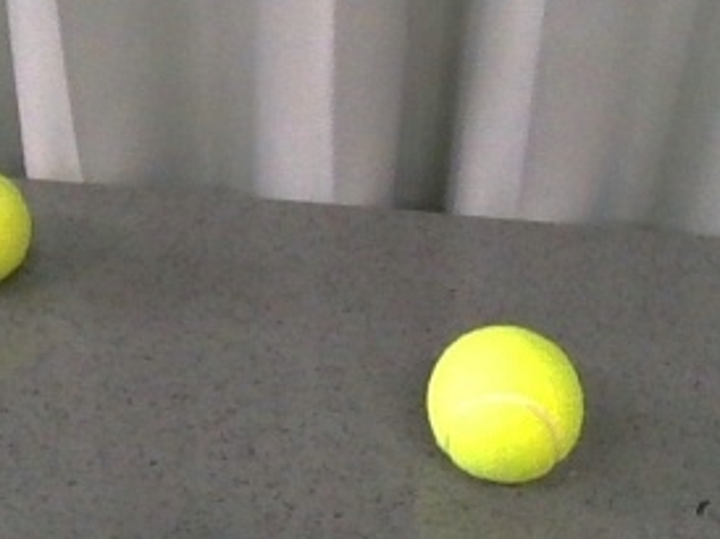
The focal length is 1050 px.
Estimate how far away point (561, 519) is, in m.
0.449
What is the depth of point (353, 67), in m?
0.622
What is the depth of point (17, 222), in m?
0.572
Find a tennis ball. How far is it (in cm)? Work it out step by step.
Position in the image: (505, 395)
Edge pixels: (427, 404), (582, 404)
Size in the image = 582 - 427 = 155 px
Actual size ≈ 6.7 cm
Depth = focal length * actual size / size in the image = 1050 * 6.7 / 155 = 45.4 cm
